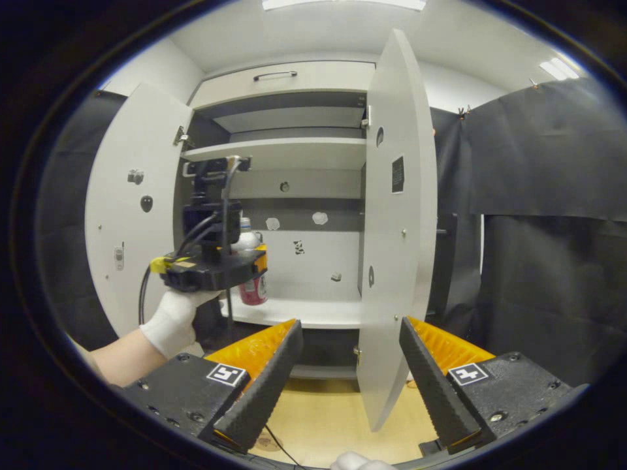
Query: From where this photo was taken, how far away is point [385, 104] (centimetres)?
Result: 24 centimetres
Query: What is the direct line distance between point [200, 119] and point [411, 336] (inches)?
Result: 28 inches
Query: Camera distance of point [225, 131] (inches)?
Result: 25 inches
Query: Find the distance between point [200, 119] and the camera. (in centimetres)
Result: 46 centimetres
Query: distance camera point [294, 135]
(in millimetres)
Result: 666 millimetres
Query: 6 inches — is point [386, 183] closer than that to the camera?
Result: No
